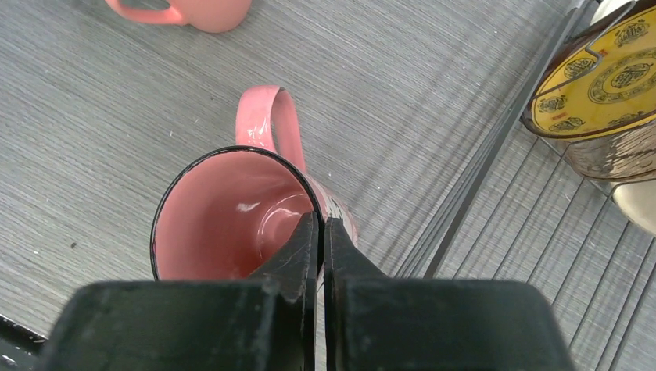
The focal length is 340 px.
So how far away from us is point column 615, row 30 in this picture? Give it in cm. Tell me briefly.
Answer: From the viewpoint of this photo, point column 615, row 30 is 28.7 cm away.
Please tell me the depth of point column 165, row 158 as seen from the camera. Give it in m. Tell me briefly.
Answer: In camera coordinates, point column 165, row 158 has a depth of 0.275 m.
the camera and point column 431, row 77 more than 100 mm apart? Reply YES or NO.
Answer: YES
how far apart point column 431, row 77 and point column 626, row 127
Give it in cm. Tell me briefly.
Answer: Point column 626, row 127 lies at a distance from point column 431, row 77 of about 15.9 cm.
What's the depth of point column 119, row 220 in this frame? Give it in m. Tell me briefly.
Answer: The z-distance from the camera to point column 119, row 220 is 0.262 m.
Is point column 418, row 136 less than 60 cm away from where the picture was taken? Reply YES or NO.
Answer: YES
